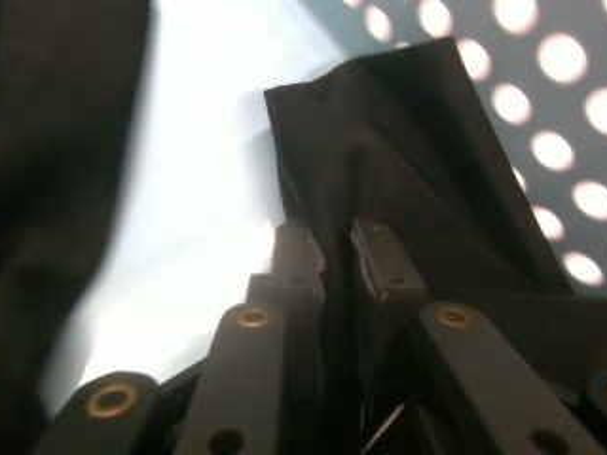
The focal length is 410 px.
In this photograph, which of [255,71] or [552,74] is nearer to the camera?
[552,74]

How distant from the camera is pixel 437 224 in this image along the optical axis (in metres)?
0.10

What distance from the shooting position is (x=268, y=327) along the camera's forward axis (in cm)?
6.8

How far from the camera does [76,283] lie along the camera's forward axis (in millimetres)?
95

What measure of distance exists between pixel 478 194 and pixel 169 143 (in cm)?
9.0

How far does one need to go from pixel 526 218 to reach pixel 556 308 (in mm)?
22

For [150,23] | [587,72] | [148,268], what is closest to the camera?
[587,72]

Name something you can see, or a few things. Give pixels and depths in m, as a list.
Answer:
- black cloth (401, 162): 0.104 m
- basket wall (564, 93): 0.092 m

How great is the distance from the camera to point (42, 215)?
0.313 feet

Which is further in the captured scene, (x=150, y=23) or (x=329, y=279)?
(x=150, y=23)

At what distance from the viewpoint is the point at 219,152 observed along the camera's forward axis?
12.9 cm

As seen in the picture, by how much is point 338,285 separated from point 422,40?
59 mm

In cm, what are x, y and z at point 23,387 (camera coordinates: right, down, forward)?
(-6.0, 3.5, 8.6)

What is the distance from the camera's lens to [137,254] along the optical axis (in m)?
0.12

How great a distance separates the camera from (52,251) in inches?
3.70

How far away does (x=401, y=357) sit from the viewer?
7.6cm

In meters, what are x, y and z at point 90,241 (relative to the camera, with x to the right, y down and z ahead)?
(-0.055, 0.004, 0.103)
